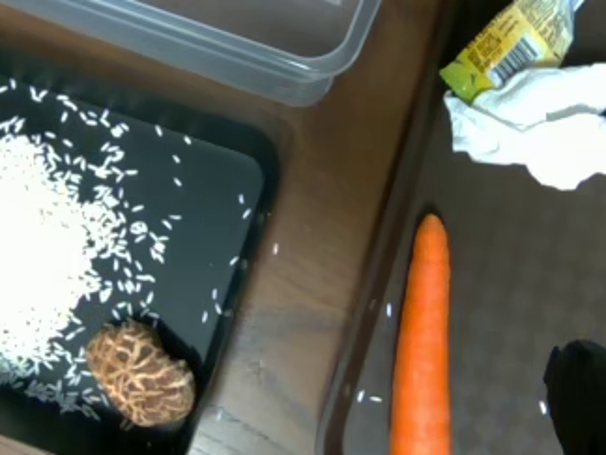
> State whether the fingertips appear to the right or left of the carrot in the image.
left
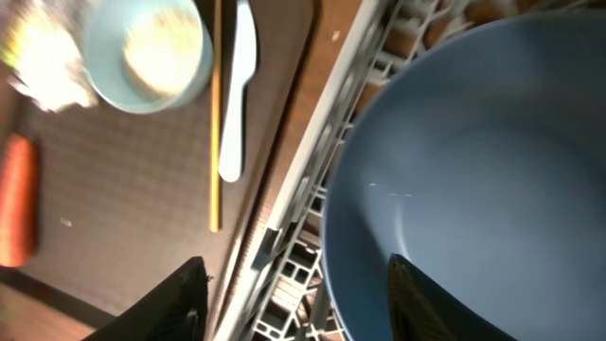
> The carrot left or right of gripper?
left
